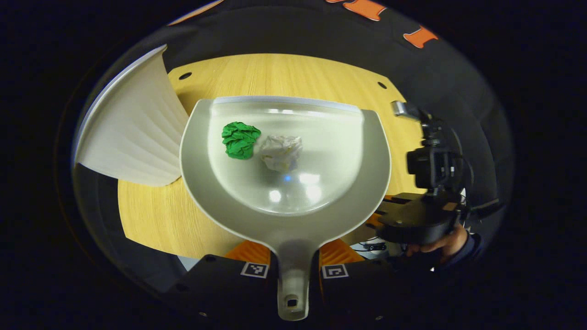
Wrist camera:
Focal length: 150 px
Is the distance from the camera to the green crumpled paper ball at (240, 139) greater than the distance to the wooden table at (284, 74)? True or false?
false
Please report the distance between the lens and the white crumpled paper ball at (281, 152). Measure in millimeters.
Roughly 146 millimeters.
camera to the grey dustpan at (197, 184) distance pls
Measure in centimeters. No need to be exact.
Roughly 11 centimeters.
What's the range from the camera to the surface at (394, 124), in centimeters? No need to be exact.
Its depth is about 40 centimeters.
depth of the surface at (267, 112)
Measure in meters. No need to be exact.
0.15 meters or so.
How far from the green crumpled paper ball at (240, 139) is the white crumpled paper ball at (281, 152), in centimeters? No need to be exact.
It comes to 4 centimeters.
